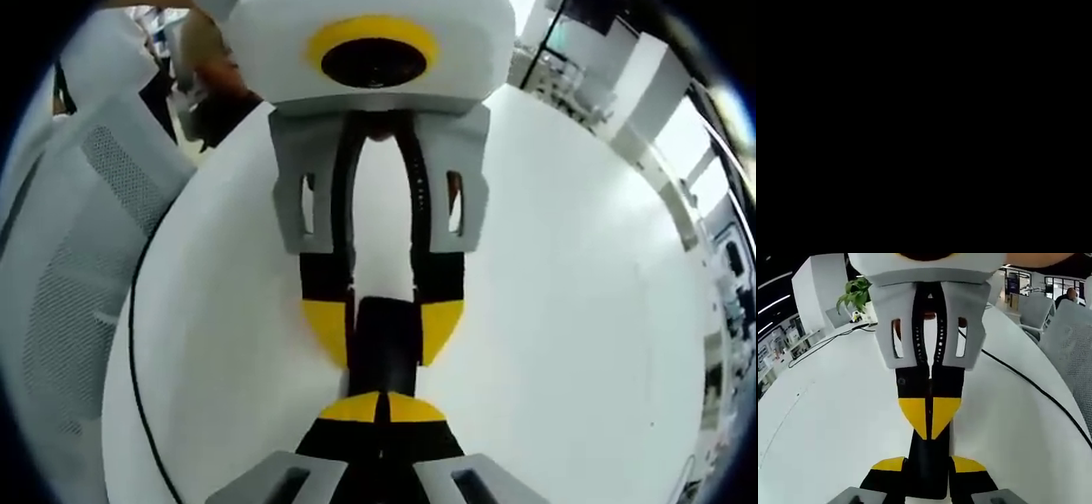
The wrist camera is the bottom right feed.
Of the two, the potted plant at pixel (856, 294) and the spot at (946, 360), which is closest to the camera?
The spot at (946, 360), by the look of it.
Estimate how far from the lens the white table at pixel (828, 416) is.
That's 188 mm.
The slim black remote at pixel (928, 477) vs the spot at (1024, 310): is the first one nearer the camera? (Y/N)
Y.
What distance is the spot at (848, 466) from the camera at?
Roughly 122 mm from the viewpoint.
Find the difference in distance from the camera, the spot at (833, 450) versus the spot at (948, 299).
Roughly 60 mm.
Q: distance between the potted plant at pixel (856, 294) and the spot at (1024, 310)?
Somewhere around 1558 mm.
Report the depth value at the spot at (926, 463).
109 mm or so.
